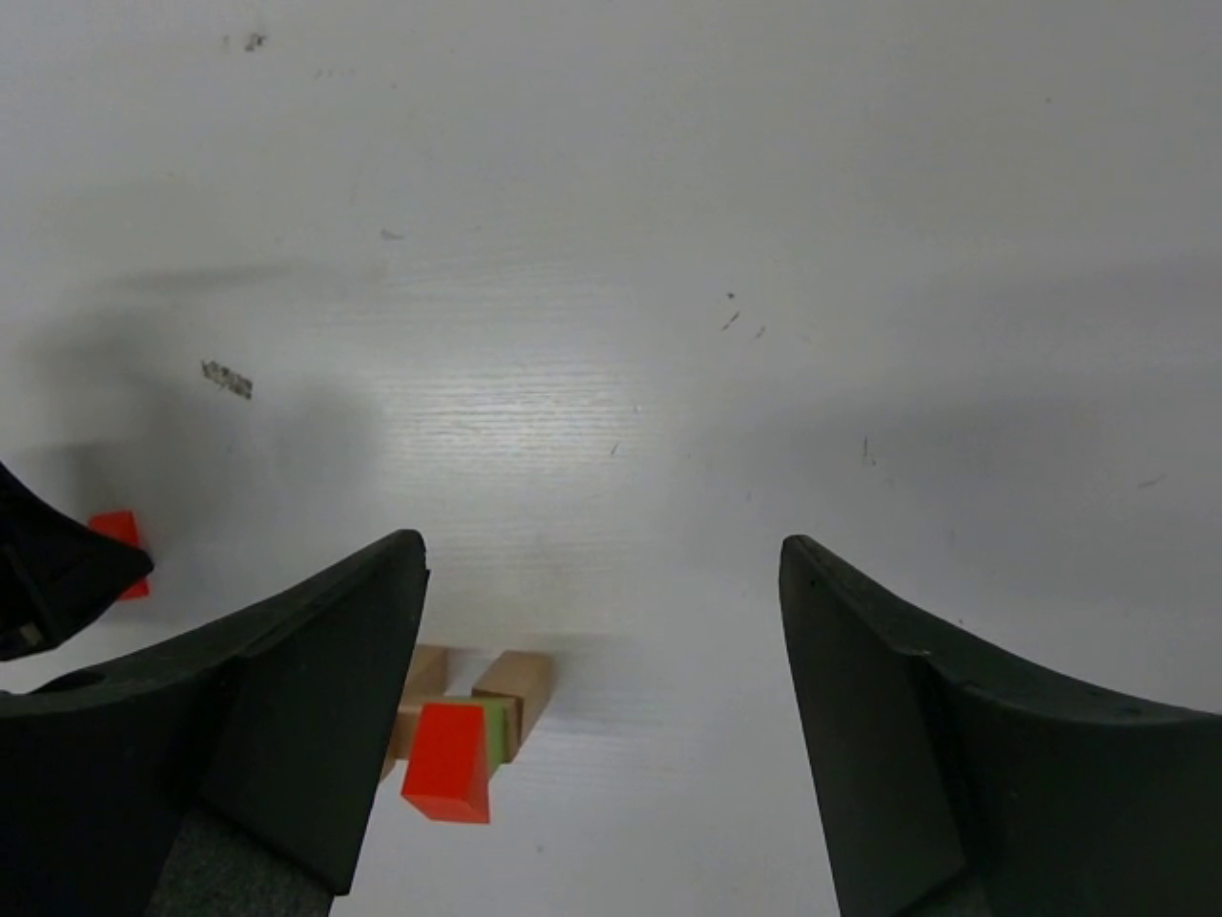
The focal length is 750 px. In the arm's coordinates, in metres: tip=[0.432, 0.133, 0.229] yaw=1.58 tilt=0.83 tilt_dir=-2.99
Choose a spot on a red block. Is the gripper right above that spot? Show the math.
Red block: at (447, 763)
Spot straight below the gripper: (689, 471)
Gap right in the image ~ -0.079 m
Gap up in the image ~ -0.101 m
Image right, in the arm's axes = (cos(yaw), sin(yaw)) = (cos(1.58), sin(1.58)) = (-0.009, 1.000)
Image up, in the arm's axes = (-sin(yaw), cos(yaw)) = (-1.000, -0.009)
Move = gap right * image right + gap up * image up = -0.079 * (-0.009, 1.000) + (-0.101) * (-1.000, -0.009) = (0.102, -0.078) m
New position = tip + move = (0.432, 0.133) + (0.102, -0.078) = (0.534, 0.055) m
Length of the move = sqrt(0.102**2 + (-0.078)**2) = 0.128 m
Lined up (within 0.02 m)? 0.128 >= 0.02, so no
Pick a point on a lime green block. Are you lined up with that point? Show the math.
Lime green block: at (499, 707)
Spot straight below the gripper: (689, 471)
Gap right in the image ~ -0.073 m
Gap up in the image ~ -0.095 m
Image right, in the arm's axes = (cos(yaw), sin(yaw)) = (cos(1.58), sin(1.58)) = (-0.009, 1.000)
Image up, in the arm's axes = (-sin(yaw), cos(yaw)) = (-1.000, -0.009)
Move = gap right * image right + gap up * image up = -0.073 * (-0.009, 1.000) + (-0.095) * (-1.000, -0.009) = (0.096, -0.072) m
New position = tip + move = (0.432, 0.133) + (0.096, -0.072) = (0.528, 0.061) m
Length of the move = sqrt(0.096**2 + (-0.072)**2) = 0.120 m
Lined up (within 0.02 m)? 0.120 >= 0.02, so no
